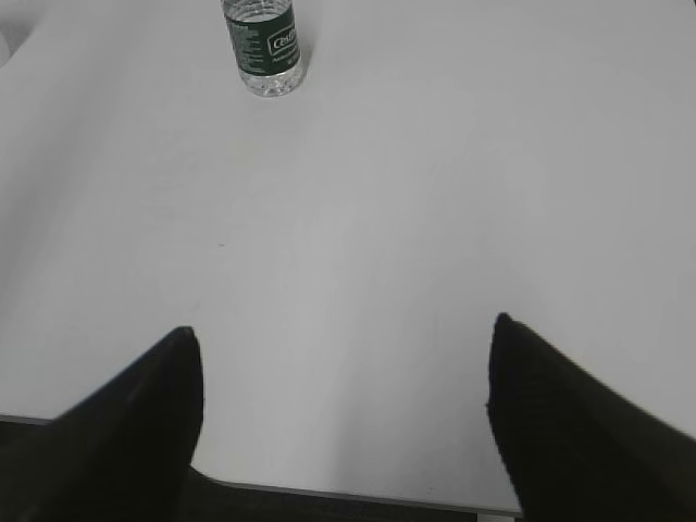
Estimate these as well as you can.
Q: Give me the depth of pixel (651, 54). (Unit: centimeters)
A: 52.6 cm
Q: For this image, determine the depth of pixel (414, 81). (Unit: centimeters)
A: 51.9 cm
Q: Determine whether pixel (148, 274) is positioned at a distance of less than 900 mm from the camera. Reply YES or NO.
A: YES
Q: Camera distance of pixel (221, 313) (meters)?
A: 0.380 m
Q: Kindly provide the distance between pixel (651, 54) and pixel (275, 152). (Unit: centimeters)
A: 37.9 cm
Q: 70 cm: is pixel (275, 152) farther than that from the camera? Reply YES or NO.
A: NO
